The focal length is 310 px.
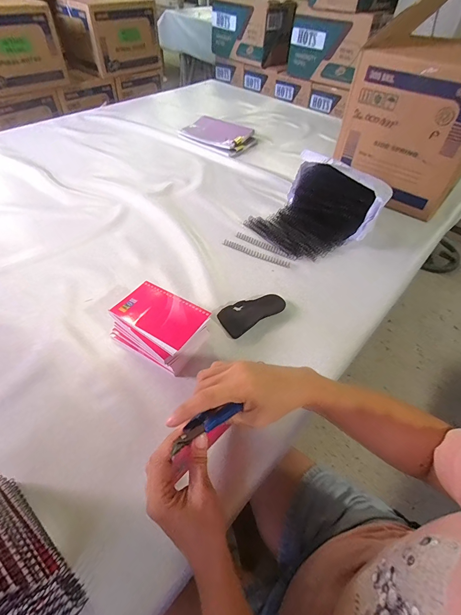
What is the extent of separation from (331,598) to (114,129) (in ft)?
3.980

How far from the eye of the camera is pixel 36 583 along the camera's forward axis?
0.777ft

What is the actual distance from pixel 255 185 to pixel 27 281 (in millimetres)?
570

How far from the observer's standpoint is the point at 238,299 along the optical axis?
56.2 centimetres

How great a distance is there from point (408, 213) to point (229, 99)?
3.409 ft

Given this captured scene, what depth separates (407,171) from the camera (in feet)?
2.237

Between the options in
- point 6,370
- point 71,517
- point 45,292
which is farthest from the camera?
point 45,292

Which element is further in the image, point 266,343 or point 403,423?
point 266,343

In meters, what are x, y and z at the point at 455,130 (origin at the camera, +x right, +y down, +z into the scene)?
(0.428, -0.336, 0.589)

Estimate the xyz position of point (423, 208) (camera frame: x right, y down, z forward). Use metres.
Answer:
(0.438, -0.225, 0.704)

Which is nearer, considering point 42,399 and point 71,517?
point 71,517

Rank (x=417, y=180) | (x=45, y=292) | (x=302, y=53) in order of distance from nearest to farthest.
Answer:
(x=45, y=292) < (x=417, y=180) < (x=302, y=53)

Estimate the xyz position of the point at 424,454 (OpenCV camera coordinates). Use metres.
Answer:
(0.207, 0.157, 0.331)

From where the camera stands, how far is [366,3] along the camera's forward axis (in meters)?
1.279

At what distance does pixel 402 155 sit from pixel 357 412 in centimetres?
60.3

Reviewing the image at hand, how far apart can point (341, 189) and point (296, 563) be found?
2.128 ft

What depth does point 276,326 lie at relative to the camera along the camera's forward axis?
1.725 ft

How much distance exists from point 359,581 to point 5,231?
826 mm

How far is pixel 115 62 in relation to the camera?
1531 millimetres

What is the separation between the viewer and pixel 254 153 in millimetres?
921

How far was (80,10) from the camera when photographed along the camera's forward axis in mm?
1398

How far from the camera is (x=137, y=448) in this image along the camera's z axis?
385 millimetres
